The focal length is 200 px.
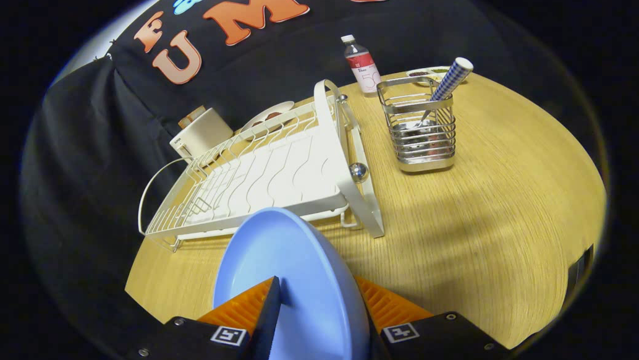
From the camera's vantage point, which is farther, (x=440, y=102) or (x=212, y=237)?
(x=212, y=237)

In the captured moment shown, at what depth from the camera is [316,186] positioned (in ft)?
0.927

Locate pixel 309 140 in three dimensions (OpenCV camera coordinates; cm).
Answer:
(-1.8, -8.7, 38.2)

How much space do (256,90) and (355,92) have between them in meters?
0.414

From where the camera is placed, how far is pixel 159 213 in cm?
29.9

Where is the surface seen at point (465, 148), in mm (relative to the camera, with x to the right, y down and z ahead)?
(189, -52, 209)

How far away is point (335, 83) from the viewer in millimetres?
659

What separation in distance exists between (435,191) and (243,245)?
0.210m

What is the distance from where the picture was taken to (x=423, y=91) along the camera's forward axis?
0.374 metres

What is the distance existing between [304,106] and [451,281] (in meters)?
0.340

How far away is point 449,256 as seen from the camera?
135mm

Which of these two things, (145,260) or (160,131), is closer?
(145,260)

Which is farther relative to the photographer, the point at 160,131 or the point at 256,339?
the point at 160,131

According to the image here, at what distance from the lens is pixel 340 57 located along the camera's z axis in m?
0.581

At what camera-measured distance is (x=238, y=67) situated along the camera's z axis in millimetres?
619

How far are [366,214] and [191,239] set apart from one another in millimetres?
339

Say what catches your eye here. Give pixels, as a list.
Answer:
- wooden table (496,227)
- blue plate (293,288)

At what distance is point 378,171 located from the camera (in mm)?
251
